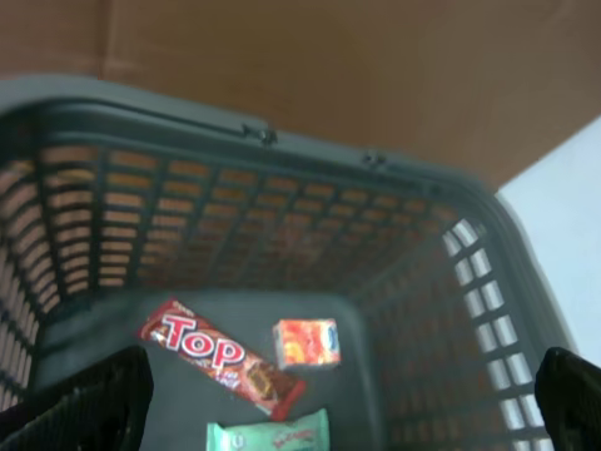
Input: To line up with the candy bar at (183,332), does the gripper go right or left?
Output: Left.
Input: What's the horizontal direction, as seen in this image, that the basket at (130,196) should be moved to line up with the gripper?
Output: Right.
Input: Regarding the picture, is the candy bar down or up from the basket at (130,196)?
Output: Down.
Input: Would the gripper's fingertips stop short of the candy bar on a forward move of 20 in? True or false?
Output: False.
